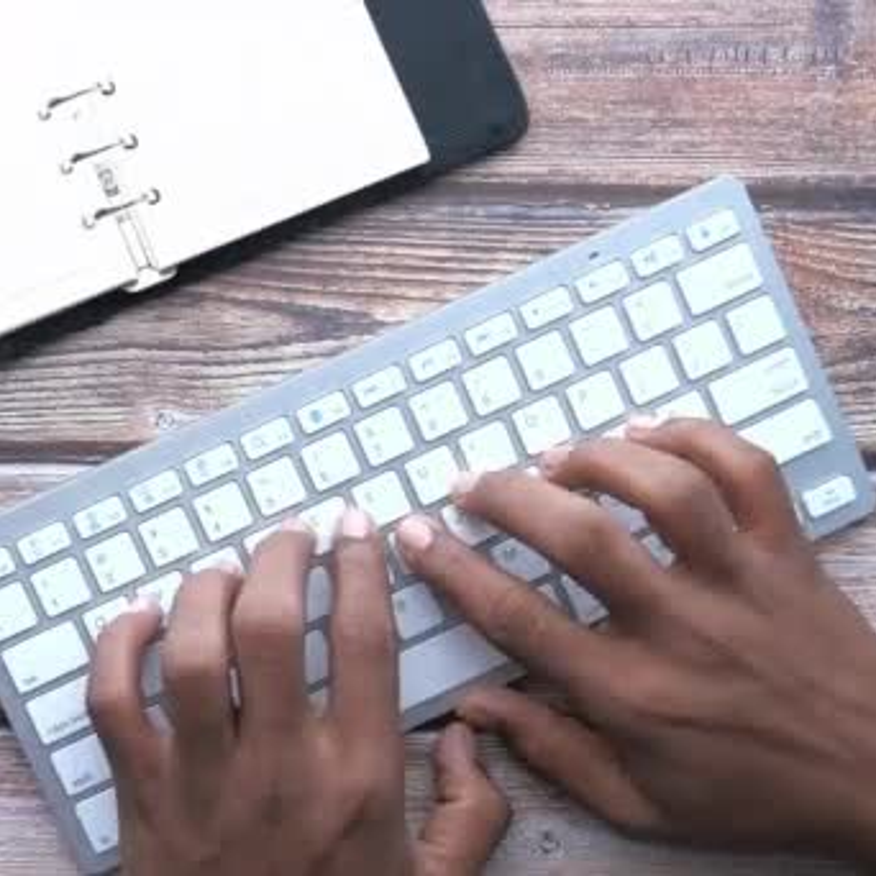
### Depth estimate for the spacebar key located at <444, 664>, please. [cm]
93.1 cm

### How far apart, point to point, are the spacebar key located at <444, 664> and the ring binder mechanism located at <116, 190> (cm)?
18.8 cm

### Point <444, 616> from point <134, 180>, distance (cm)?
17.5 cm

### Please estimate how far point <170, 639> lies from point <329, 667>. [cm]
5.5 cm

### i need the depth for the ring binder mechanism located at <116, 190>
[cm]
94.4 cm

